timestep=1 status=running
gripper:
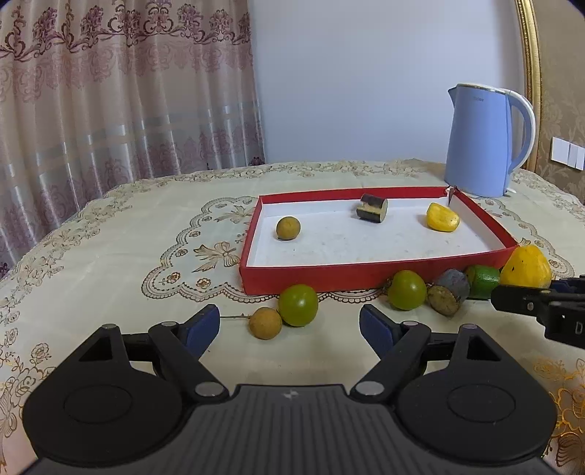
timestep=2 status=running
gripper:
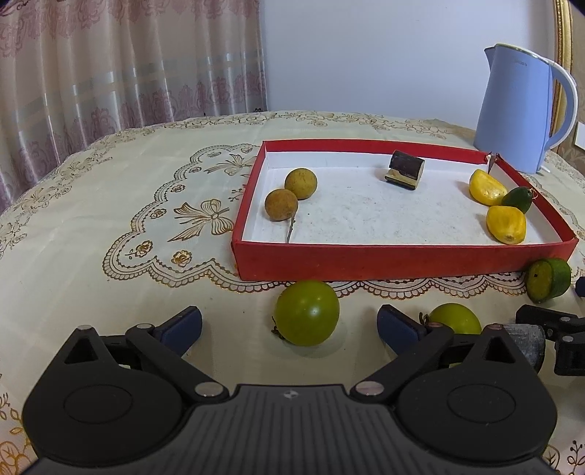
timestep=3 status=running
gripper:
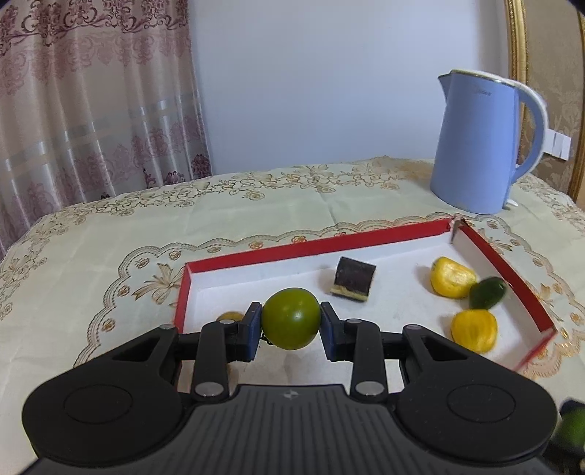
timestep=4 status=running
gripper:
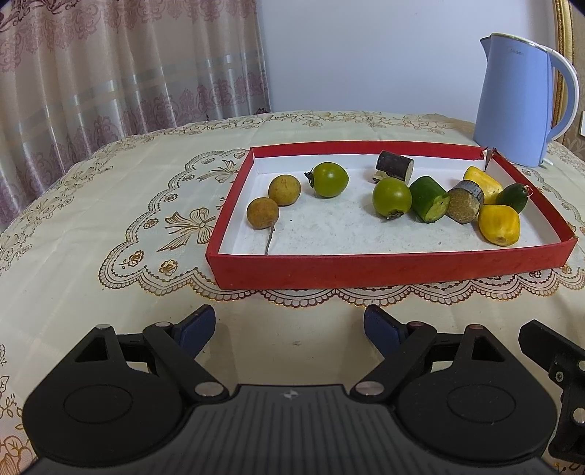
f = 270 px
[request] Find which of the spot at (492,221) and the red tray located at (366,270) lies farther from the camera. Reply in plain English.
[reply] Of the spot at (492,221) and the red tray located at (366,270), the more remote from the camera is the spot at (492,221).
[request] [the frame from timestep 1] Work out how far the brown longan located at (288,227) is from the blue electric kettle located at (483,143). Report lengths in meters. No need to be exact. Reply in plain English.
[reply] Taking depth into account, the brown longan located at (288,227) and the blue electric kettle located at (483,143) are 0.43m apart.
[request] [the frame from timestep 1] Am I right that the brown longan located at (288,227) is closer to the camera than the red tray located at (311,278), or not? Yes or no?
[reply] No.
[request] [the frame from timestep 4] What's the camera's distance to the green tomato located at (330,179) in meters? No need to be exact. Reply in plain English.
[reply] The green tomato located at (330,179) appears at a camera distance of 0.25m.
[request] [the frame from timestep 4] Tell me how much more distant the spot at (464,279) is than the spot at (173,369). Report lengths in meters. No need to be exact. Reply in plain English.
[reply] Behind the spot at (173,369), at a greater camera distance, sits the spot at (464,279), by 0.10m.
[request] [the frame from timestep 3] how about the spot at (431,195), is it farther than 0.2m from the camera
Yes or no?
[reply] Yes.
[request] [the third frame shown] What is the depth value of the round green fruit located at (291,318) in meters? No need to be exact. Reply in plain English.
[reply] Looking through the camera, the round green fruit located at (291,318) is about 0.13m away.
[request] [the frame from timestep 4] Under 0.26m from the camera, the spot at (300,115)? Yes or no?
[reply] No.
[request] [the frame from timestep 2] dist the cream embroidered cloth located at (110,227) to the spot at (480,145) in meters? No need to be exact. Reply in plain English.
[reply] Straight-line distance, the cream embroidered cloth located at (110,227) to the spot at (480,145): 0.60m.
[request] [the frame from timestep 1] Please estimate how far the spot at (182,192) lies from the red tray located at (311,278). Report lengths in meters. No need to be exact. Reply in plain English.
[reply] Between the spot at (182,192) and the red tray located at (311,278), the distance is 0.43m.
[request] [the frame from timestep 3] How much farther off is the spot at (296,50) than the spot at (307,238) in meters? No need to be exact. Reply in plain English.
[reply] The distance from the camera to the spot at (296,50) exceeds that to the spot at (307,238) by 0.56m.
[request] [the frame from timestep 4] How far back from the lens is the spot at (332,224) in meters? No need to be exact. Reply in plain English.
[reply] The depth of the spot at (332,224) is 0.23m.
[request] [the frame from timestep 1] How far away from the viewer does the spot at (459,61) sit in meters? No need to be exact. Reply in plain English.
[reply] The camera is separated from the spot at (459,61) by 0.79m.
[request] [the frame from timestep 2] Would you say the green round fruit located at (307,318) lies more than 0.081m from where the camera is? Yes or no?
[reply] Yes.
